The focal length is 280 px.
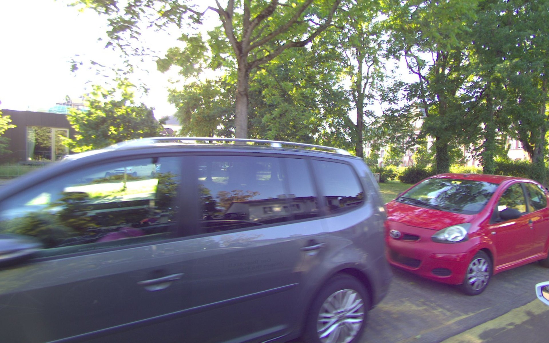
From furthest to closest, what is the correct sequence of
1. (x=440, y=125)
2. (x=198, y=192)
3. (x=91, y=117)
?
1. (x=440, y=125)
2. (x=91, y=117)
3. (x=198, y=192)

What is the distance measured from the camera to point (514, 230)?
3.98 m

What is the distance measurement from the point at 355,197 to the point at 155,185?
1.97 metres

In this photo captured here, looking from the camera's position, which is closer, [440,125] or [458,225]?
[458,225]

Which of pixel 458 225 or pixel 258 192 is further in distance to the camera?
pixel 458 225

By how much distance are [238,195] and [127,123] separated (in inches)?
522

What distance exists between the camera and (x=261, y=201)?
7.78 ft

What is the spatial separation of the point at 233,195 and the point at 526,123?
1515cm

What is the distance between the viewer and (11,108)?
24936mm

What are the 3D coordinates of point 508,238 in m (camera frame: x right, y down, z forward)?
(3.22, 0.87, 3.90)

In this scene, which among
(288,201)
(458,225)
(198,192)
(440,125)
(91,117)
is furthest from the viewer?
(440,125)

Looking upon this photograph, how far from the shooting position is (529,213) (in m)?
4.21

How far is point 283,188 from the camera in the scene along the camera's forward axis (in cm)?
211

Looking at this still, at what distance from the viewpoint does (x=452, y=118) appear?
49.4ft

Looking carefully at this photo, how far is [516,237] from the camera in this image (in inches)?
158

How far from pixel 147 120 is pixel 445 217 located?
15401 mm

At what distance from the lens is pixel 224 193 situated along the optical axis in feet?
10.1

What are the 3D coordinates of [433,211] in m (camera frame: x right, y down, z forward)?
(2.15, 0.51, 3.87)

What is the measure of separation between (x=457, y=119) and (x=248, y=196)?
15834 millimetres

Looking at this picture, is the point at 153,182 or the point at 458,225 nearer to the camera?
the point at 153,182

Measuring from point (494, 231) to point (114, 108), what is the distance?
15678 mm

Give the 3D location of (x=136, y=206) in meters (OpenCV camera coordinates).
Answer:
(-1.43, 0.32, 2.88)

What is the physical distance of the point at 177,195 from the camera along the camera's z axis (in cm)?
167
